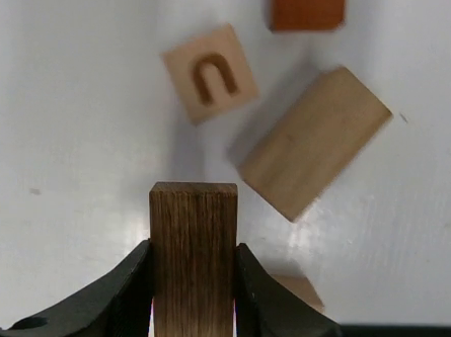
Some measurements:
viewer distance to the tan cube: 6.0 inches
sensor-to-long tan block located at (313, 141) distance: 6.2 inches
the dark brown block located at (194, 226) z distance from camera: 5.3 inches
